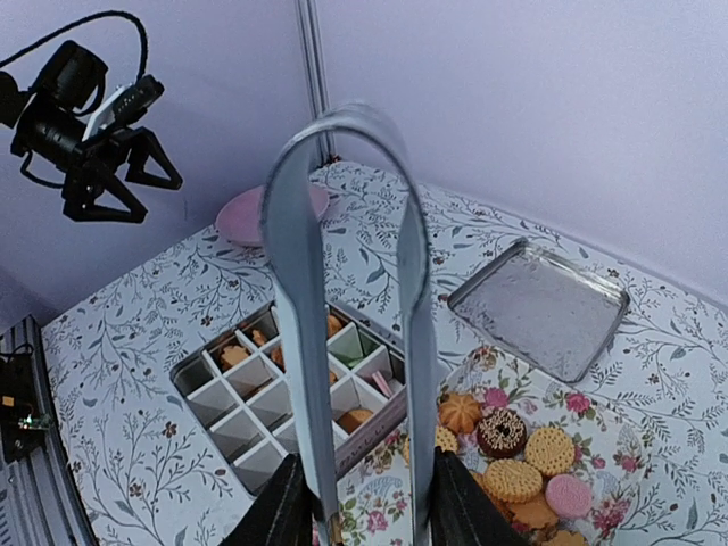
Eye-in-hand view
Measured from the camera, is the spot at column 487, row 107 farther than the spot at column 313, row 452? Yes
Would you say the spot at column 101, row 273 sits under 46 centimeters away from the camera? No
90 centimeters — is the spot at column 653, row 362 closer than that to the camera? Yes
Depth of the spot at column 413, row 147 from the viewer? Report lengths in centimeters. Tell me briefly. 71.0 centimeters, roughly.
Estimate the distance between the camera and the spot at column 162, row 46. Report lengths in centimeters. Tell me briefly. Estimated at 52.6 centimeters.
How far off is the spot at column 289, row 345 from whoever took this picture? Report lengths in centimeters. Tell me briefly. The depth is 6.5 centimeters.
